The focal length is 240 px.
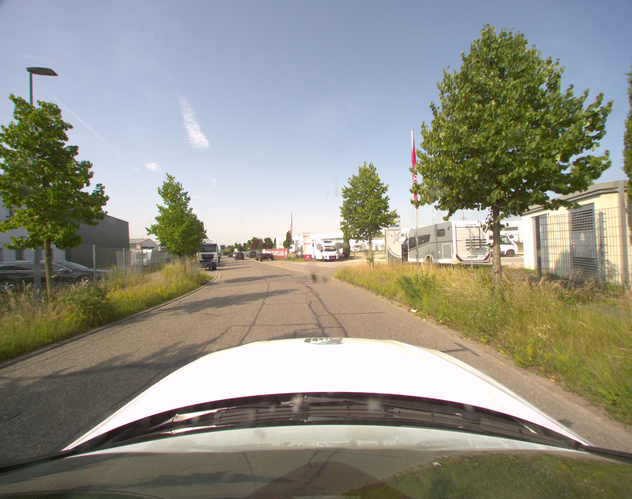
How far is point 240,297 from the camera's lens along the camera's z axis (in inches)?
335

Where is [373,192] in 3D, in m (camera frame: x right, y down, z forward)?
(2.43, -2.54, 10.92)

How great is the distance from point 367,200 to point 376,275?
4.17 m

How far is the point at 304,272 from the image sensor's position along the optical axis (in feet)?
59.7

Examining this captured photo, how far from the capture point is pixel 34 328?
459 cm

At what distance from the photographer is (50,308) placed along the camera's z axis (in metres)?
5.73

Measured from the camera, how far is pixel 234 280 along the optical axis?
14778 millimetres

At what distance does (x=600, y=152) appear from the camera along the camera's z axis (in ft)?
11.5

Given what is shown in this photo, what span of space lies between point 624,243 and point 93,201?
13493 mm

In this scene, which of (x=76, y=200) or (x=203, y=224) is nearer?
(x=76, y=200)

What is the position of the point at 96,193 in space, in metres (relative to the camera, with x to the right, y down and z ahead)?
(-5.60, -1.36, 5.93)

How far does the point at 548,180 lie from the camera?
419cm

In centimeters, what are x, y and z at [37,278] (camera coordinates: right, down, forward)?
(-960, 102, 801)

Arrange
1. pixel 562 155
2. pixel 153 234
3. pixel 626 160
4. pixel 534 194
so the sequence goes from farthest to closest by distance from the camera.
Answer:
pixel 153 234 → pixel 626 160 → pixel 534 194 → pixel 562 155

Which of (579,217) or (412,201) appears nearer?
(412,201)

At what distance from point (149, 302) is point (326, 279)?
780 centimetres

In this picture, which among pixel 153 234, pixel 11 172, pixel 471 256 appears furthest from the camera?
pixel 471 256

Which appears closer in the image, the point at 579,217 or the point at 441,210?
the point at 441,210

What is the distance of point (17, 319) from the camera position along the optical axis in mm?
4772

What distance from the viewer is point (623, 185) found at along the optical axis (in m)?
5.38

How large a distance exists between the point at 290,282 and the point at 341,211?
4.48 m

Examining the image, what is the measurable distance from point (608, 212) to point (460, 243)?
6.95m

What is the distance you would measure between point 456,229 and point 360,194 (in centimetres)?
599
